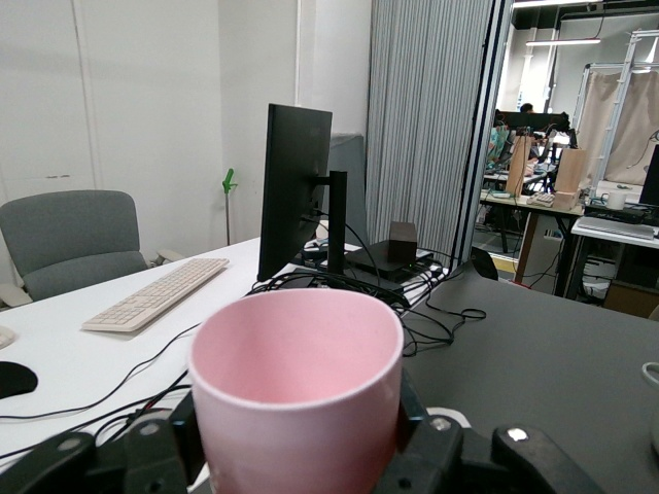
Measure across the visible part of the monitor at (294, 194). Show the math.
Actual size ≈ 31.5 cm
Endpoints: (290, 259), (300, 107)
Apparent size = √((300 − 290)² + (259 − 107)²) = 152 px
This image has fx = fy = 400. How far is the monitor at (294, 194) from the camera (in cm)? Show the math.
Distance from the camera = focal length × actual size / apparent size = 400 × 31.5 / 152 = 82.9 cm
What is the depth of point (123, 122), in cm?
206.6
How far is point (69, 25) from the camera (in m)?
1.785
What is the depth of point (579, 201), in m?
2.488
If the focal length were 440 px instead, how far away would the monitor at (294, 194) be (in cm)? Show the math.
Distance from the camera = focal length × actual size / apparent size = 440 × 31.5 / 152 = 91.2 cm
